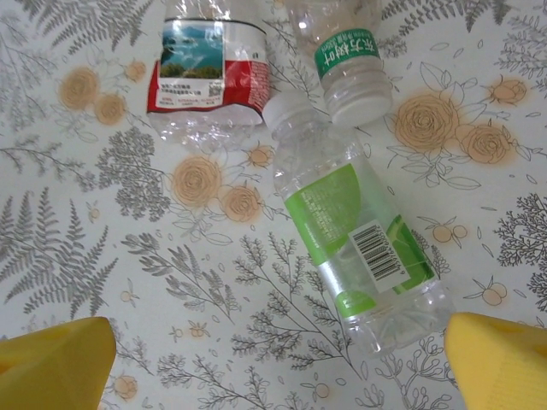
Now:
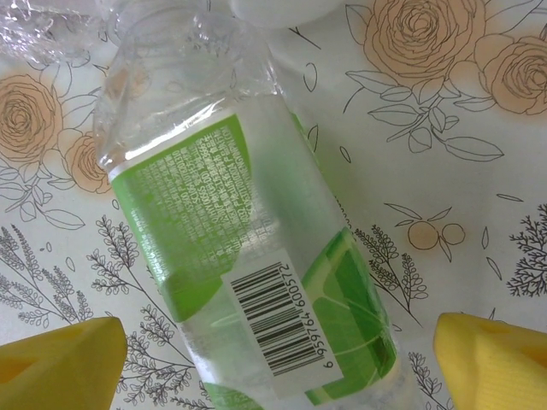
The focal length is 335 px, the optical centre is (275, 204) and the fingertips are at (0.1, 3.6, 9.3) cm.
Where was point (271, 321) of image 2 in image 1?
[373, 253]
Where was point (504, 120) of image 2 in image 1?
[477, 167]
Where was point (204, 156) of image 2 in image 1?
[336, 182]
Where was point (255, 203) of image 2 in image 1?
[361, 199]
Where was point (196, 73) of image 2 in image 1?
[325, 147]
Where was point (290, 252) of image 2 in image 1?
[379, 220]
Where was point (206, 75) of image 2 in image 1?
[330, 148]
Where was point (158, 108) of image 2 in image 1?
[310, 163]
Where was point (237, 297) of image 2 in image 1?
[356, 243]
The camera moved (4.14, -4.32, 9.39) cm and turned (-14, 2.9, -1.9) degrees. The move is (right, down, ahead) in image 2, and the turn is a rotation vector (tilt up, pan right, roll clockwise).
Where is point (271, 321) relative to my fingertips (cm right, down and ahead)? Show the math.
In image 1: (373, 253)
Lens distortion: small
Corrected for the turn = (373, 253) rotated by (14, -2.9, 1.9) degrees = (354, 173)
Parallax in y = 173 - 321 = -148 px
Pixels from centre = 173 - 204 = -31 px
Depth = (focal length * move down - pixels from centre * move ahead) / parallax = (335 * (-4.32) - (-31) * 9.39) / (-148) = (-1447.2 - (-291.09)) / (-148) = -1156.11 / (-148) = 7.8 cm
Right of the camera = (x - centre x) * depth / focal length = (271 - 275) * 7.8 / 335 = -0.1 cm
Down from the camera = (y - centre y) * depth / focal length = (321 - 204) * 7.8 / 335 = 2.7 cm
From the fingertips = (right, down, depth) - fingertips = (-0.1, 2.7, 7.8) - (0.1, 3.6, 9.3) = (-0.2, -0.9, -1.5) cm
If I closed now, would that point be between the fingertips? maybe
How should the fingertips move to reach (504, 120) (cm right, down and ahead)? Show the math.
In image 1: (477, 167)
Lens distortion: small
Corrected for the turn = (477, 167) rotated by (14, -2.9, 1.9) degrees = (467, 89)
Parallax in x = 467 - 504 = -37 px
Pixels from centre = 467 - 275 = 192 px
Depth = (focal length * move right - pixels from centre * move ahead) / parallax = (335 * 4.14 - 192 * 9.39) / (-37) = (1386.9 - 1802.88) / (-37) = -415.98 / (-37) = 11.2 cm
Right of the camera = (x - centre x) * depth / focal length = (504 - 275) * 11.2 / 335 = 7.7 cm
Down from the camera = (y - centre y) * depth / focal length = (120 - 204) * 11.2 / 335 = -2.8 cm
From the fingertips = (right, down, depth) - fingertips = (7.7, -2.8, 11.2) - (0.1, 3.6, 9.3) = (7.6, -6.4, 1.9) cm
If I closed now, would that point be between the fingertips? no
